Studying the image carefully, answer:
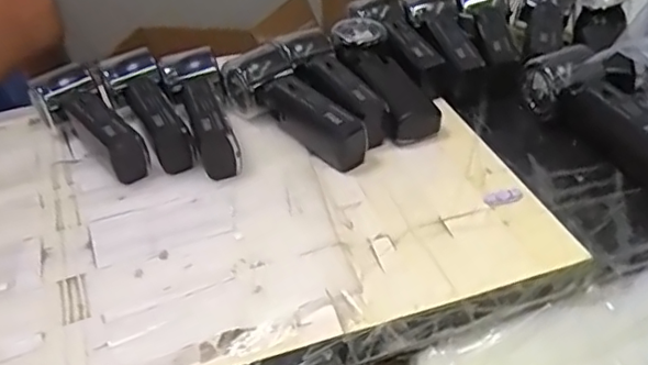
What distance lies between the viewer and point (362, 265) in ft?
1.504

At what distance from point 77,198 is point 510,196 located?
0.353 m

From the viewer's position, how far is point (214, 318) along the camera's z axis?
1.373ft

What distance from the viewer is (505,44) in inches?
24.38

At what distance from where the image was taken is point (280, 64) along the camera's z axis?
610 millimetres

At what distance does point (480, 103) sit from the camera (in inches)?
24.77

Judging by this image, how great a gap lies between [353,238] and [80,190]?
23.9cm

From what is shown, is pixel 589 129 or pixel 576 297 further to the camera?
pixel 589 129

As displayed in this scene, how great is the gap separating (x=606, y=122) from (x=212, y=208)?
327 mm

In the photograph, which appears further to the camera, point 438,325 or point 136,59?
point 136,59

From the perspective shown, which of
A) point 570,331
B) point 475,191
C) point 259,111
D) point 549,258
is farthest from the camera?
point 259,111

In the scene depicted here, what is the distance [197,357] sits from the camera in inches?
15.74

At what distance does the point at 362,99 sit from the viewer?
56.8 centimetres

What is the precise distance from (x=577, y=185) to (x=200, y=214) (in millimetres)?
300

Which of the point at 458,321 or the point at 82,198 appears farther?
the point at 82,198

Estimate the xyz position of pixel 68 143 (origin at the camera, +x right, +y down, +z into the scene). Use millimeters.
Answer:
(-239, -36, 602)

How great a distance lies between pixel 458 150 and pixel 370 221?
0.399 ft

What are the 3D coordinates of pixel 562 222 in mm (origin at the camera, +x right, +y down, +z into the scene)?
(177, 30, 476)

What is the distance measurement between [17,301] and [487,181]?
36.2 cm

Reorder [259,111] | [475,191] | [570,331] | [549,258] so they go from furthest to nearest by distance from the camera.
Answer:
[259,111] → [475,191] → [549,258] → [570,331]

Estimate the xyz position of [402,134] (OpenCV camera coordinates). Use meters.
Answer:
(0.069, -0.042, 0.567)

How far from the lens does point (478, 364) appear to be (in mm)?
390

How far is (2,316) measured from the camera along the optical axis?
0.435 metres
